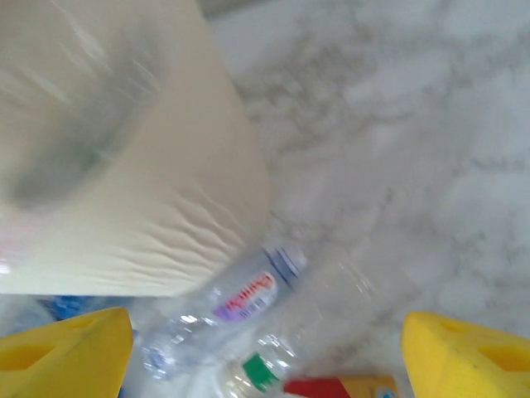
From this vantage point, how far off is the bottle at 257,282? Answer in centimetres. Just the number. 29.3
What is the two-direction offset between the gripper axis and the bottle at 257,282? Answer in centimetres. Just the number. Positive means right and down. -0.9, 11.6
